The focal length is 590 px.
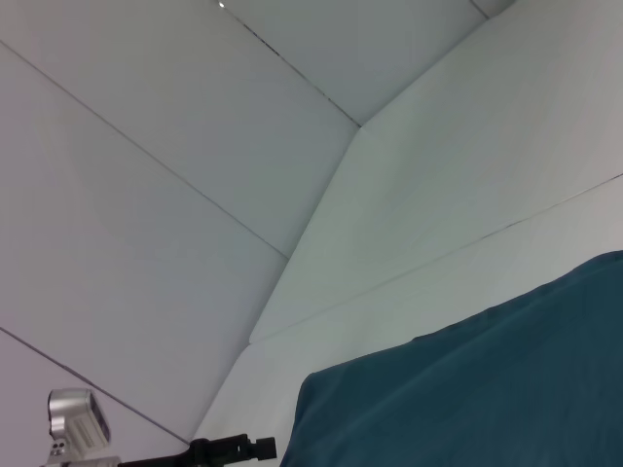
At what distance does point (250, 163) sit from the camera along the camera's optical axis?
1.153m

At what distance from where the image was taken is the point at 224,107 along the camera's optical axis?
1.149 metres

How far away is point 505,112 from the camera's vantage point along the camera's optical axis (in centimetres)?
73.2

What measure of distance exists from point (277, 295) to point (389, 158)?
314 mm

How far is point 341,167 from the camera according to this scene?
4.102ft

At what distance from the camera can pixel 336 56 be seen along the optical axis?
3.919 ft

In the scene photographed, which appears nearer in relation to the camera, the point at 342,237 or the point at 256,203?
the point at 342,237

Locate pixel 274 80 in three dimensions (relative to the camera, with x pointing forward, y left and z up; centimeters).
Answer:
(122.4, 8.9, 32.3)

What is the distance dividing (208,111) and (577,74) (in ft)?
2.277

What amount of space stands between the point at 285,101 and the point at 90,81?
0.384 meters

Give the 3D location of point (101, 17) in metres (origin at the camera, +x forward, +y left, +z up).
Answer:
(1.059, 0.383, 0.388)

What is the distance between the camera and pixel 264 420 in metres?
0.753

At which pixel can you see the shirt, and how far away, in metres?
(477, 389), 0.437 metres

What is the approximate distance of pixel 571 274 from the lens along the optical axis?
0.435m

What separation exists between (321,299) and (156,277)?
1.044 feet

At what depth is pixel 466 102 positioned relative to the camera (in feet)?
2.858

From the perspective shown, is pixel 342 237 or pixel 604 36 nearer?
pixel 604 36

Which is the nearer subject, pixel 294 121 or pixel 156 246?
pixel 156 246
